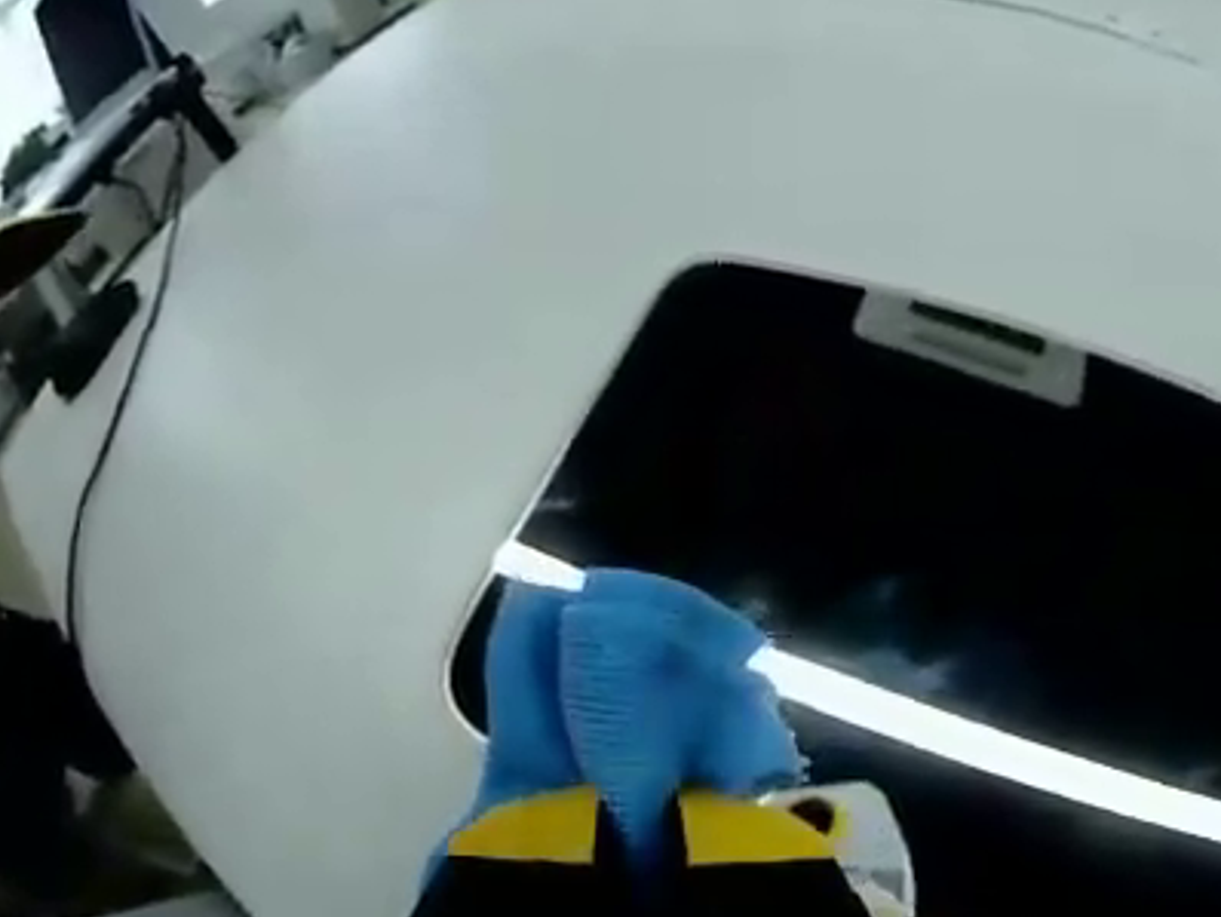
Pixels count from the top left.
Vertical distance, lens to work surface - 0.147 m
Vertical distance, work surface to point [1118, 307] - 0.000 m
